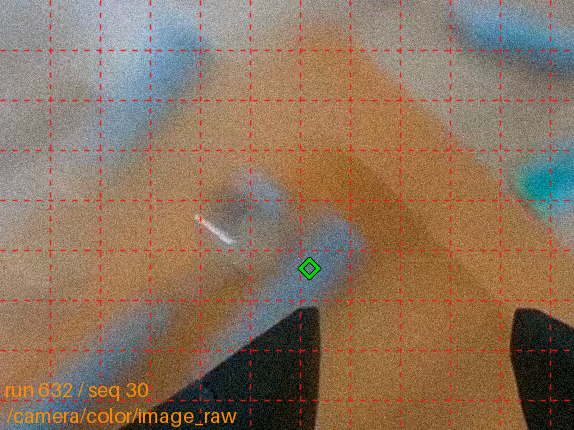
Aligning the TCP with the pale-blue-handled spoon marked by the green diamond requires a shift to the left.
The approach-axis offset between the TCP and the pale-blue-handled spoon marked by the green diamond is 0.127 m.
